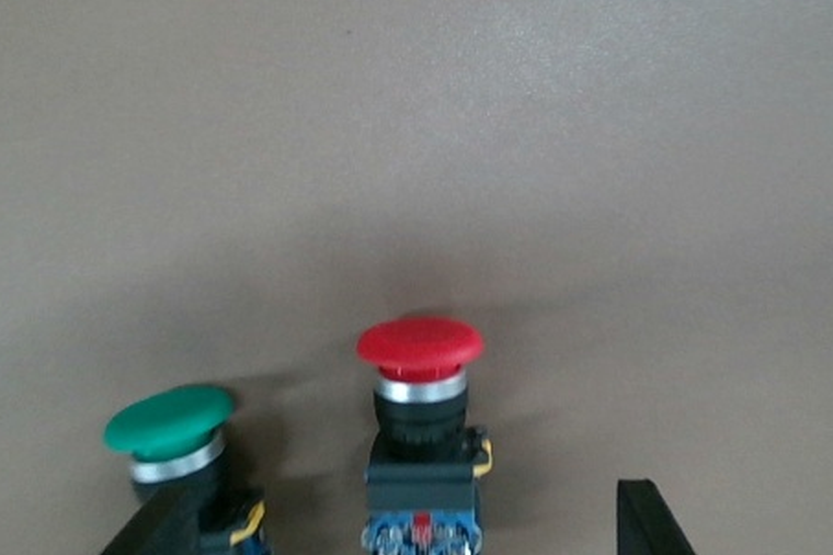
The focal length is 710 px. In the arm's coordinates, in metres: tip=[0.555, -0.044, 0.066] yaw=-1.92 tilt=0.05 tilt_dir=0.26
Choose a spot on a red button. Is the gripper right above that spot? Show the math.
Red button: at (420, 445)
Spot straight below the gripper: (422, 422)
Gap right in the picture ≈ 0.000 m
Gap up in the picture ≈ -0.008 m
Picture right, in the arm's axes = (cos(yaw), sin(yaw)) = (cos(-1.92), sin(-1.92)) = (-0.342, -0.940)
Picture up, in the arm's axes = (-sin(yaw), cos(yaw)) = (0.940, -0.342)
Move = gap right × picture right + gap up × picture up = 0.000 × (-0.342, -0.940) + (-0.008) × (0.940, -0.342) = (-0.008, 0.003) m
Goal = tip + move = (0.555, -0.044) + (-0.008, 0.003) = (0.547, -0.041) m
Length of the move = √((-0.008)² + 0.003²) = 0.009 m
Lined up (within 0.02 m)? 0.009 < 0.02, so yes
